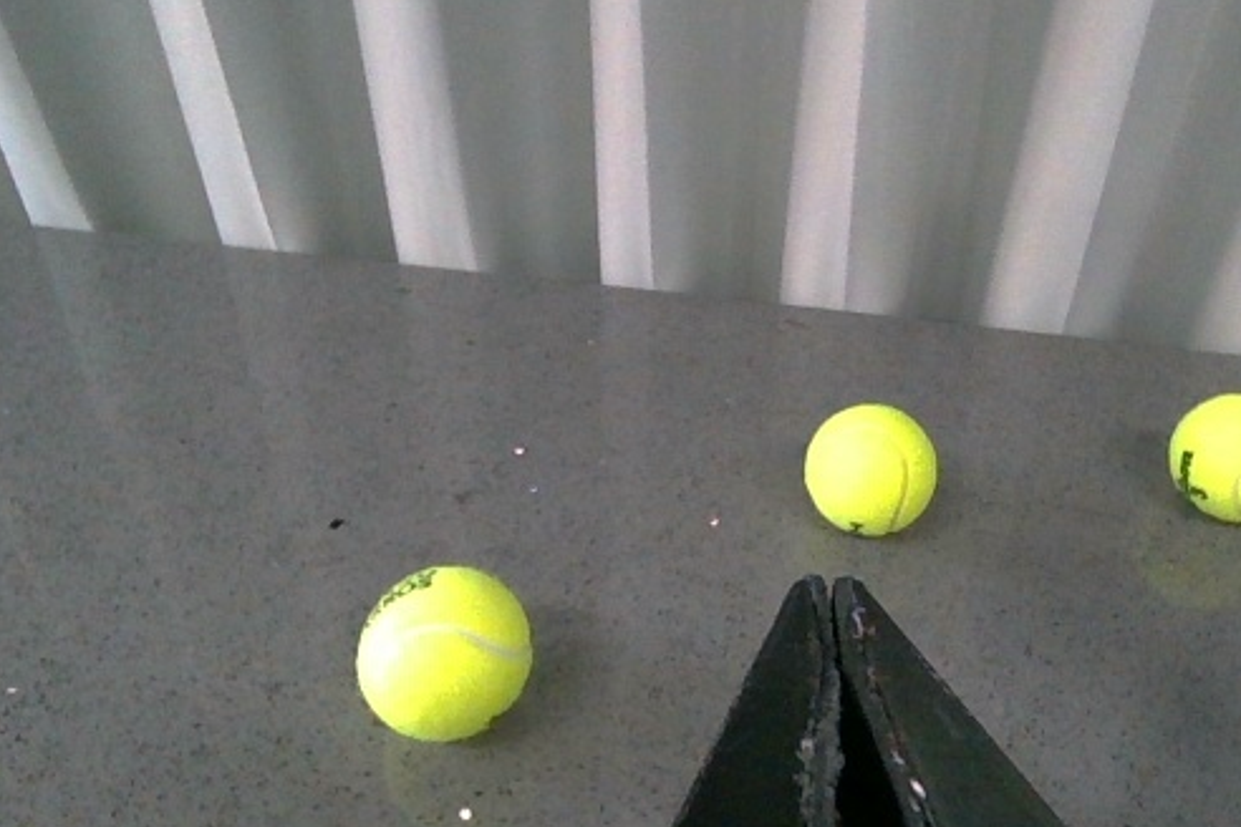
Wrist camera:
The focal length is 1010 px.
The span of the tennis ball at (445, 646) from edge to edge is 0.065 m.
